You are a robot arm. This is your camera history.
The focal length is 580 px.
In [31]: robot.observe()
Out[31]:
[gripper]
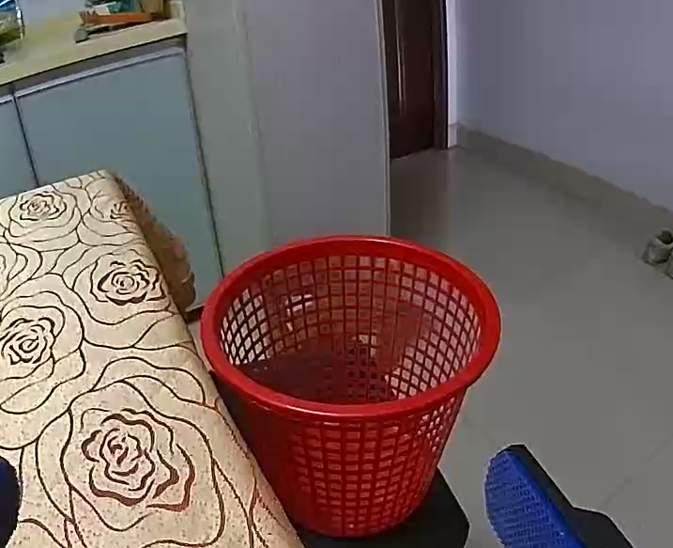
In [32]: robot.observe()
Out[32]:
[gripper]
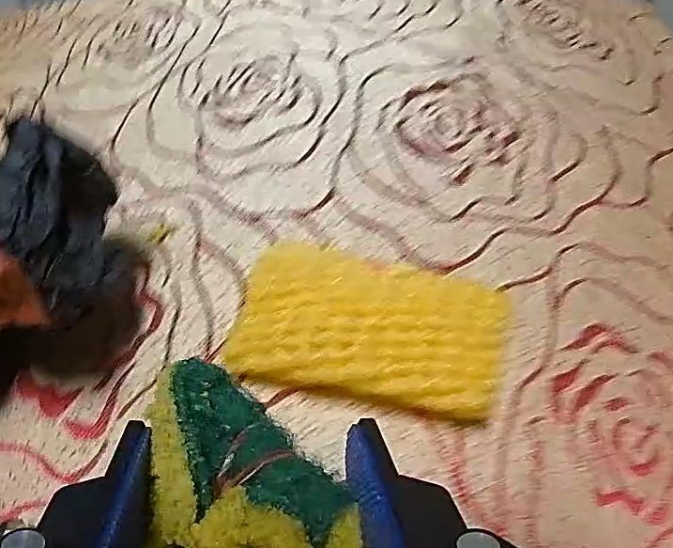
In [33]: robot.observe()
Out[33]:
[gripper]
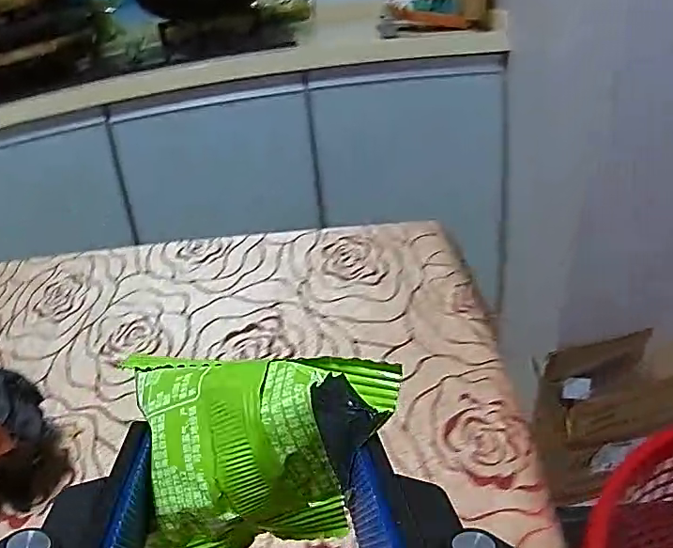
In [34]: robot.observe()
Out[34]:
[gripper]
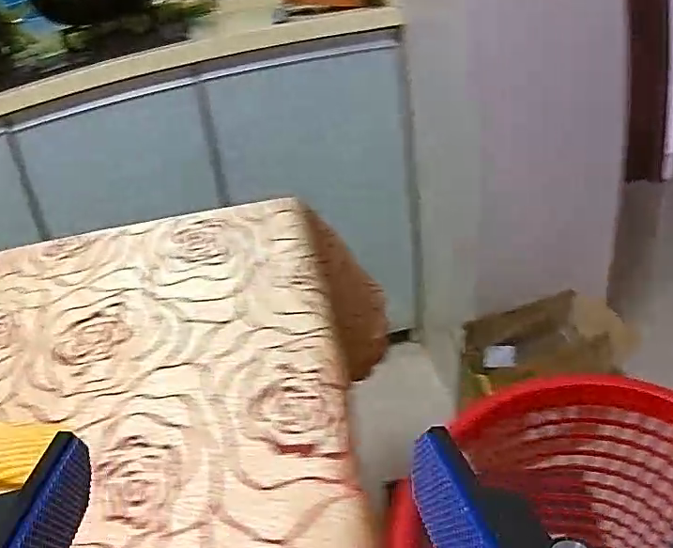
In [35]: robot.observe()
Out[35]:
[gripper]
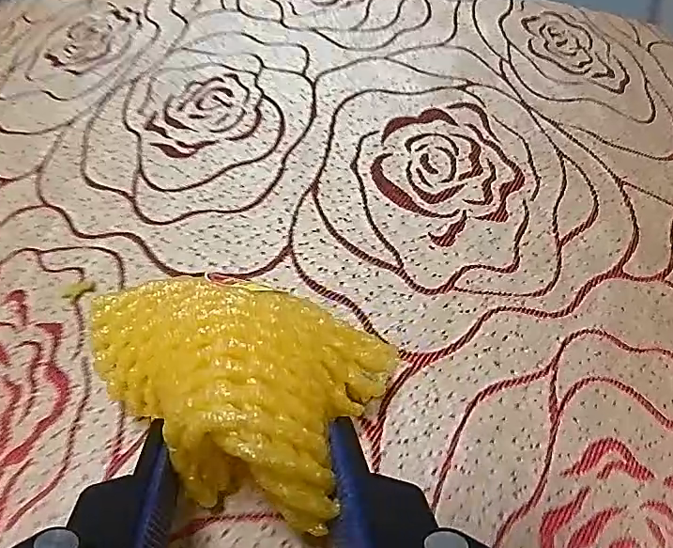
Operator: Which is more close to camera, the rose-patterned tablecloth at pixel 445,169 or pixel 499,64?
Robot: the rose-patterned tablecloth at pixel 445,169
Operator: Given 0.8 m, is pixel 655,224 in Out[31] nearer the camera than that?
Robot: No
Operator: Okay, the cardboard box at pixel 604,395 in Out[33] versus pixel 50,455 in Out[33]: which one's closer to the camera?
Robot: Pretty sure it's pixel 50,455 in Out[33].
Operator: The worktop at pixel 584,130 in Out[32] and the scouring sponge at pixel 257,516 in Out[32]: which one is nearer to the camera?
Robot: That's the scouring sponge.
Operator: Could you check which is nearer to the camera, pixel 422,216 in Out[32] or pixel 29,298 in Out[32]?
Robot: It's pixel 29,298 in Out[32].
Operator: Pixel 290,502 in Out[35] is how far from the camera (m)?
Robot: It's 0.11 m away.
